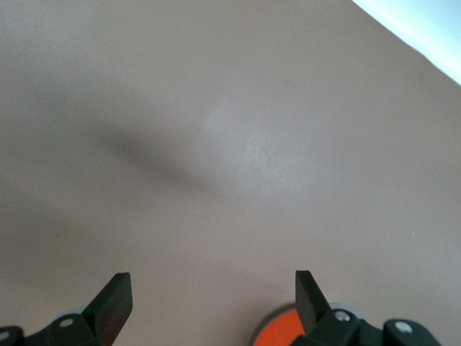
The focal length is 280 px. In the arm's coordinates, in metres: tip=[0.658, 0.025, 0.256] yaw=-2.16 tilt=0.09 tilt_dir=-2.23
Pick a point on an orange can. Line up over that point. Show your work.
Orange can: at (288, 333)
Spot straight below the gripper: (208, 193)
Offset right in the picture ~ 0.110 m
Offset up in the picture ~ -0.202 m
Picture right, in the arm's axes = (cos(yaw), sin(yaw)) = (cos(-2.16), sin(-2.16)) = (-0.556, -0.831)
Picture up, in the arm's axes = (-sin(yaw), cos(yaw)) = (0.831, -0.556)
Move = offset right * picture right + offset up * picture up = 0.110 * (-0.556, -0.831) + (-0.202) * (0.831, -0.556) = (-0.229, 0.021) m
New position = tip + move = (0.658, 0.025) + (-0.229, 0.021) = (0.429, 0.046) m
Distance to move = sqrt((-0.229)**2 + 0.021**2) = 0.230 m
Lined up before the move (within 0.02 m)? 0.230 >= 0.02, so no
